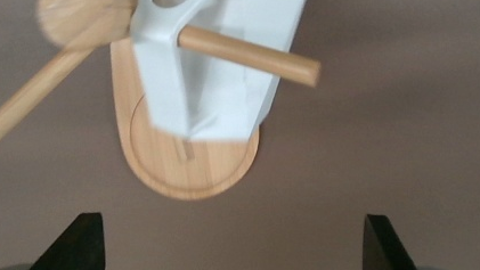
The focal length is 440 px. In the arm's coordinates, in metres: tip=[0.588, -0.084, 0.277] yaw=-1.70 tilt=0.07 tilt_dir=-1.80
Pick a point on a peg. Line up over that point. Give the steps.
Peg: pixel (246, 52)
Where the gripper would land: (232, 109)
Offset right in the image ≈ 0.006 m
Offset up in the image ≈ 0.069 m
Image right, in the arm's axes = (cos(yaw), sin(yaw)) = (cos(-1.70), sin(-1.70)) = (-0.129, -0.992)
Image up, in the arm's axes = (-sin(yaw), cos(yaw)) = (0.992, -0.129)
Move = offset right · image right + offset up · image up = 0.006 · (-0.129, -0.992) + 0.069 · (0.992, -0.129) = (0.068, -0.015) m
New position = tip + move = (0.588, -0.084) + (0.068, -0.015) = (0.656, -0.099) m
Length of the move = √(0.068² + (-0.015)²) = 0.070 m
Already lined up (within 0.02 m)? 0.070 ≥ 0.02, so no
